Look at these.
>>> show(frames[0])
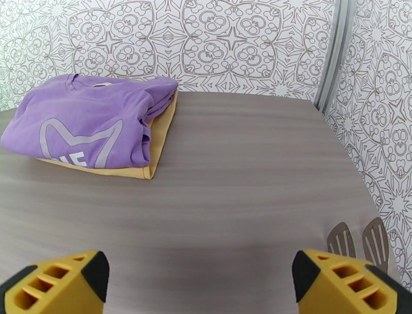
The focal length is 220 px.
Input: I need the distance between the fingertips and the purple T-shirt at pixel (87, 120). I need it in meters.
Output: Around 0.230 m
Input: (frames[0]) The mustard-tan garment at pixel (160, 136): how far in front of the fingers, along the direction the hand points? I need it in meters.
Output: Around 0.222 m
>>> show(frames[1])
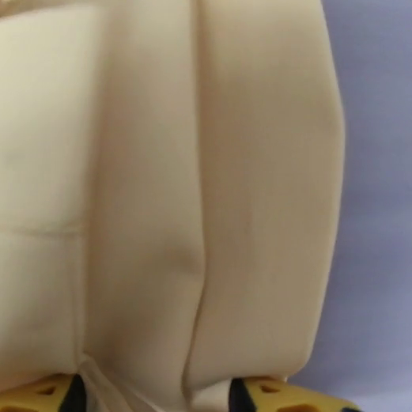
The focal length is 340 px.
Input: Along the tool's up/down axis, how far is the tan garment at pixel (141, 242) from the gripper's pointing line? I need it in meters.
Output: 0.043 m up
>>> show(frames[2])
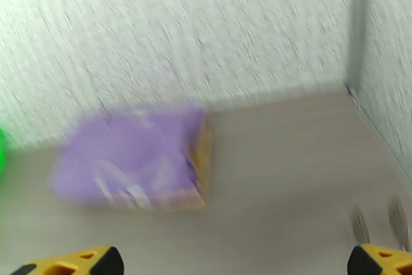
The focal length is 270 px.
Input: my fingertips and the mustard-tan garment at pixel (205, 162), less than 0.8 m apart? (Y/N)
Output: Y
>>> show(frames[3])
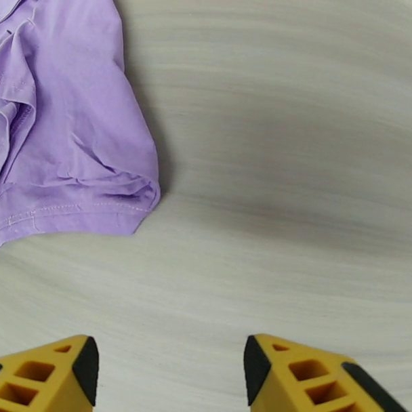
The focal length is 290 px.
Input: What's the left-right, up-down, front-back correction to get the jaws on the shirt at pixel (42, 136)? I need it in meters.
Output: 0.111 m left, then 0.042 m up, then 0.154 m forward
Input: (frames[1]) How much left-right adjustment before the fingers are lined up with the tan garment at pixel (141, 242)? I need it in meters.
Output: 0.008 m left
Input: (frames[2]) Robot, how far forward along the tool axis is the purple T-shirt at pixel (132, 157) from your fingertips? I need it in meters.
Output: Around 0.250 m
